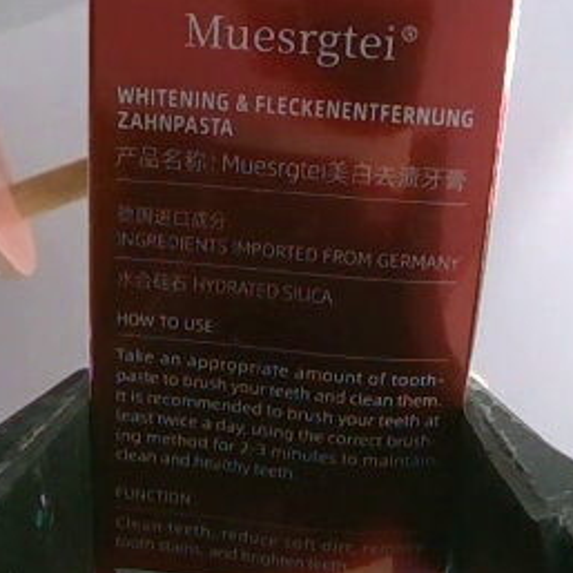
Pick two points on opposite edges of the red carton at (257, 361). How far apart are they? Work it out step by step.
Physical span ≈ 5.4 cm
Edge pixels: (94, 361), (467, 361)
Span in pixels = 467 - 94 = 373 px
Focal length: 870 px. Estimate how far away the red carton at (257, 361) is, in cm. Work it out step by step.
Depth = focal length * physical span / span in pixels = 870 * 5.4 / 373 = 12.6 cm
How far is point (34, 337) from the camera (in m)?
0.87
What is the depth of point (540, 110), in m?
0.94
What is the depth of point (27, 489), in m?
0.10
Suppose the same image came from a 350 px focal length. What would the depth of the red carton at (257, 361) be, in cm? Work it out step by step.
Depth = focal length * physical span / span in pixels = 350 * 5.4 / 373 = 5.1 cm
